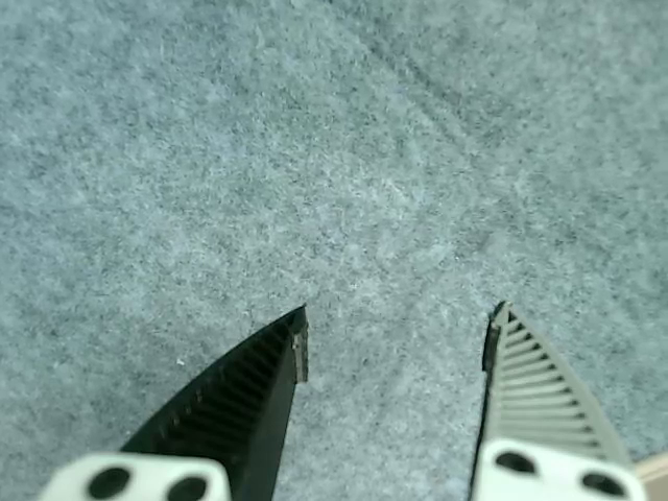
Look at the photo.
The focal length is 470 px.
- The grey carpet at (x=314, y=157) is less than 10 inches from camera, true?
- yes
- what's the real distance point (x=648, y=195) to the grey carpet at (x=314, y=157)
Give it in inches. Answer in a sentence.
- Point (x=648, y=195) and the grey carpet at (x=314, y=157) sit about 4.1 inches from each other.
- What's the straight distance from point (x=368, y=438) over to point (x=415, y=113)? Give it in inches. Answer in a sentence.
- Measured point to point, point (x=368, y=438) and point (x=415, y=113) are 4.4 inches apart.
- How far is point (x=351, y=443) from me, looking through this camera? Give it in inches. Answer in a sentence.
- Looking through the camera, point (x=351, y=443) is about 6.6 inches away.
- how far away is point (x=368, y=438) from the camera in this shot
Give it in inches. Answer in a sentence.
- The estimated depth of point (x=368, y=438) from the camera is 6.6 inches.
- Measure point (x=206, y=486) to point (x=269, y=72), straight line. Give it in inches. Answer in a sentence.
- The real-world distance between point (x=206, y=486) and point (x=269, y=72) is approximately 4.2 inches.
- Looking at this photo, what's the depth of point (x=648, y=195)? Give it in inches. Answer in a sentence.
- Relative to the camera, point (x=648, y=195) sits at a depth of 5.8 inches.
